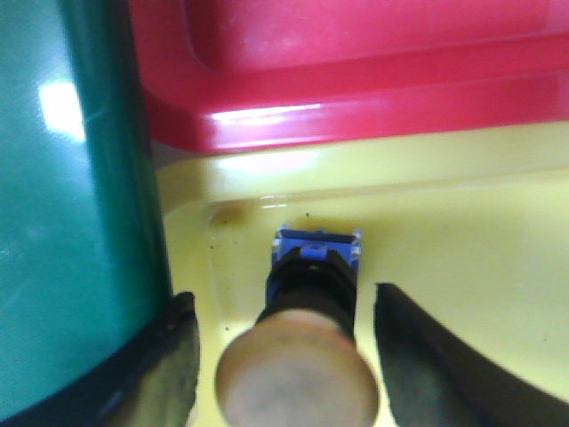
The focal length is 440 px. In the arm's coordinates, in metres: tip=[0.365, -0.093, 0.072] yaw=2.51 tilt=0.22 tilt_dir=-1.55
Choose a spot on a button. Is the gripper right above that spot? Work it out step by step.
Button: at (307, 356)
Spot straight below the gripper: (293, 323)
Error right in the picture: about 0.005 m
Error up in the picture: about 0.001 m
Picture right, in the arm's axes = (cos(yaw), sin(yaw)) = (cos(2.51), sin(2.51)) = (-0.807, 0.590)
Picture up, in the arm's axes = (-sin(yaw), cos(yaw)) = (-0.590, -0.807)
Move = error right * picture right + error up * picture up = 0.005 * (-0.807, 0.590) + 0.001 * (-0.590, -0.807) = (-0.005, 0.002) m
New position = tip + move = (0.365, -0.093) + (-0.005, 0.002) = (0.360, -0.091) m
Length of the move = sqrt((-0.005)^2 + 0.002^2) = 0.005 m
Lined up (within 0.02 m)? 0.005 < 0.02, so yes
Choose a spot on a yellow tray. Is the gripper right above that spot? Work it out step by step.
Yellow tray: at (462, 241)
Spot straight below the gripper: (293, 323)
Error right in the picture: about 0.057 m
Error up in the picture: about 0.006 m
Picture right, in the arm's axes = (cos(yaw), sin(yaw)) = (cos(2.51), sin(2.51)) = (-0.807, 0.590)
Picture up, in the arm's axes = (-sin(yaw), cos(yaw)) = (-0.590, -0.807)
Move = error right * picture right + error up * picture up = 0.057 * (-0.807, 0.590) + 0.006 * (-0.590, -0.807) = (-0.050, 0.029) m
New position = tip + move = (0.365, -0.093) + (-0.050, 0.029) = (0.315, -0.064) m
Length of the move = sqrt((-0.050)^2 + 0.029^2) = 0.058 m
Lined up (within 0.02 m)? 0.058 >= 0.02, so no
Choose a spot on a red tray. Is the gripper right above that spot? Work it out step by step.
Red tray: at (356, 80)
Spot straight below the gripper: (293, 323)
Error right in the picture: about 0.017 m
Error up in the picture: about 0.065 m
Picture right, in the arm's axes = (cos(yaw), sin(yaw)) = (cos(2.51), sin(2.51)) = (-0.807, 0.590)
Picture up, in the arm's axes = (-sin(yaw), cos(yaw)) = (-0.590, -0.807)
Move = error right * picture right + error up * picture up = 0.017 * (-0.807, 0.590) + 0.065 * (-0.590, -0.807) = (-0.052, -0.042) m
New position = tip + move = (0.365, -0.093) + (-0.052, -0.042) = (0.313, -0.135) m
Length of the move = sqrt((-0.052)^2 + (-0.042)^2) = 0.067 m
Lined up (within 0.02 m)? 0.067 >= 0.02, so no
